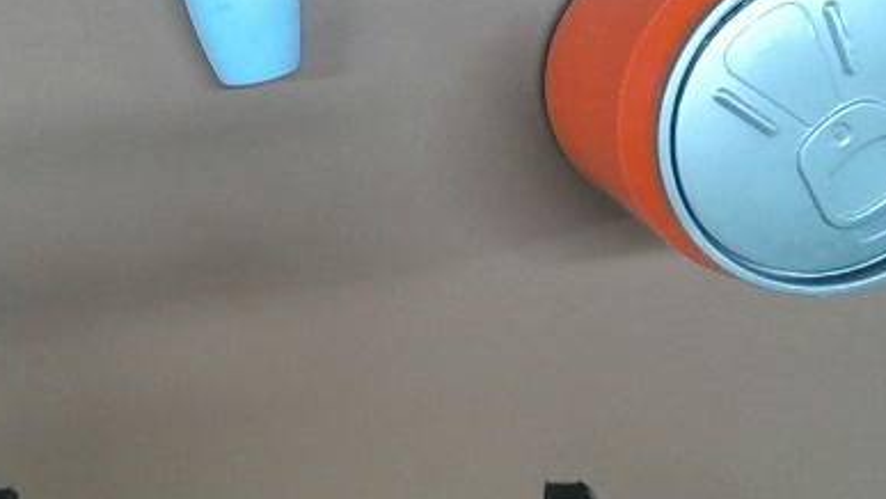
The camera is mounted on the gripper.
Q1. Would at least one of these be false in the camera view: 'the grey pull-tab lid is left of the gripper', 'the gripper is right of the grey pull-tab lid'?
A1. yes

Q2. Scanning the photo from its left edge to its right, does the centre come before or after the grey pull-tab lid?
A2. before

